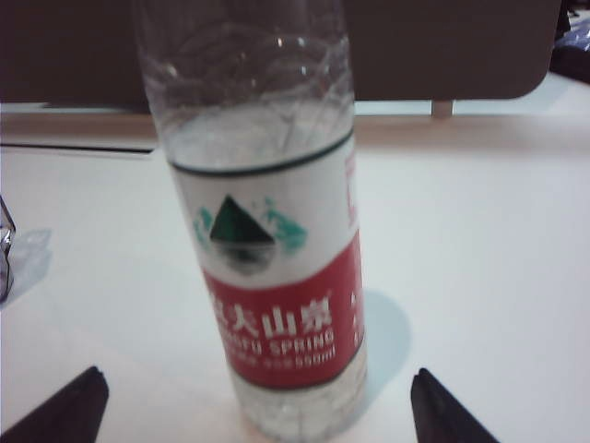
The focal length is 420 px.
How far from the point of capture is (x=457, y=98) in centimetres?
47.2

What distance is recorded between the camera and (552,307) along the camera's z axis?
23.0 centimetres

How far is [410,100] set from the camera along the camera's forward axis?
0.490 m

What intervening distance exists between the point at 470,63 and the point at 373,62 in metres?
0.103

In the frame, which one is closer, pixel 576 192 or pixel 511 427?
pixel 511 427

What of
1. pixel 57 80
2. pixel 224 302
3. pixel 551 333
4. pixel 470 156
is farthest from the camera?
pixel 57 80

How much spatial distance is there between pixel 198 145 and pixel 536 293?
215 mm

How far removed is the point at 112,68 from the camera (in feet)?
2.011

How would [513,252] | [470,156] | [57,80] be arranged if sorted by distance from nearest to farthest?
1. [513,252]
2. [470,156]
3. [57,80]

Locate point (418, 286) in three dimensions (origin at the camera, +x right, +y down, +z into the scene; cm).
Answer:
(7.2, 4.0, 25.6)

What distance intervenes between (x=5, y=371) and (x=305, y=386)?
0.606 ft

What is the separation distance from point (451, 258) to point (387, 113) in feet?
0.995

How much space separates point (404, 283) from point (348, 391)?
0.099 metres

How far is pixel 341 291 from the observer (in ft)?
0.482

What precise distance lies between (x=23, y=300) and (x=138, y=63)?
41.0 centimetres

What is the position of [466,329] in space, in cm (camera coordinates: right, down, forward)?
(8.8, 5.8, 22.3)

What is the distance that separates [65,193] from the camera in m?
0.434

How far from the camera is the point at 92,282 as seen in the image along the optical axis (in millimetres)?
296

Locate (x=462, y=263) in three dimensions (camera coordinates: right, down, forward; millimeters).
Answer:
(104, 28, 269)

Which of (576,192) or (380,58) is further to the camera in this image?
(380,58)

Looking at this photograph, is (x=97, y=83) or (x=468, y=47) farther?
(x=97, y=83)

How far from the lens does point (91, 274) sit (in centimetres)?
30.5

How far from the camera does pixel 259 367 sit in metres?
0.156
